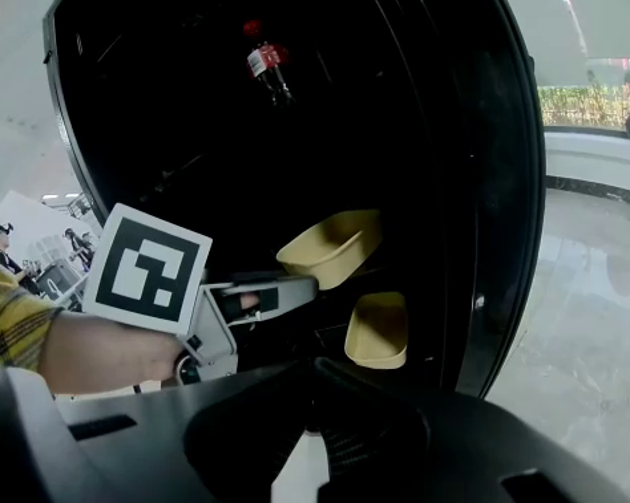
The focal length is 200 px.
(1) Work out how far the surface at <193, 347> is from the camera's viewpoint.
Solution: 106 millimetres.
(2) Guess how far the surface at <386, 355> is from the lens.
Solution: 321 millimetres.
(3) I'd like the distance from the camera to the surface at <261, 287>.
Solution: 149 millimetres.
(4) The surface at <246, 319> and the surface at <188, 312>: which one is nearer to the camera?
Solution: The surface at <188, 312>.
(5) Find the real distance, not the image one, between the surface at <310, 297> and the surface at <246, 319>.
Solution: 62 millimetres.
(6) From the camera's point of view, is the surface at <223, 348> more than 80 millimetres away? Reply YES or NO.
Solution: YES.
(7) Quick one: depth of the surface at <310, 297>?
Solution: 183 millimetres.
